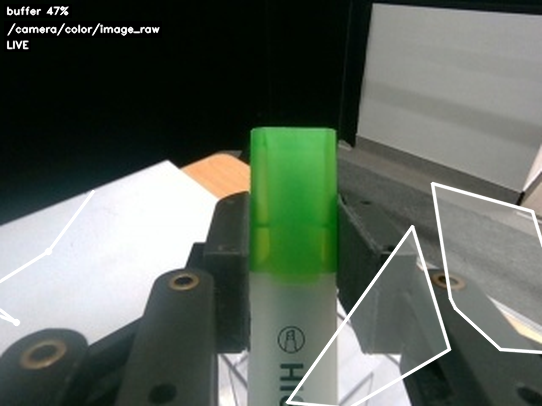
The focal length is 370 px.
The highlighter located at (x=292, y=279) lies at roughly 9.5 cm from the camera.
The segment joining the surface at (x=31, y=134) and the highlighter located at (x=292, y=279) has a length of 80.2 cm.
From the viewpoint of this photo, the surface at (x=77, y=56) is 71.9 cm away.
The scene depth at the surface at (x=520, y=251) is 129.1 cm.
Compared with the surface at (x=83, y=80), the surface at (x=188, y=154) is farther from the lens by 31.5 cm.
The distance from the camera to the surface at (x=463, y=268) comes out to 124.2 cm.
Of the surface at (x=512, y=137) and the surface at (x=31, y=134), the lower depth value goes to the surface at (x=31, y=134).
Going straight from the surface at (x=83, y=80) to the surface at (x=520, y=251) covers 142.8 cm.
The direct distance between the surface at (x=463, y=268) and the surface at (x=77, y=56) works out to 126.1 cm.
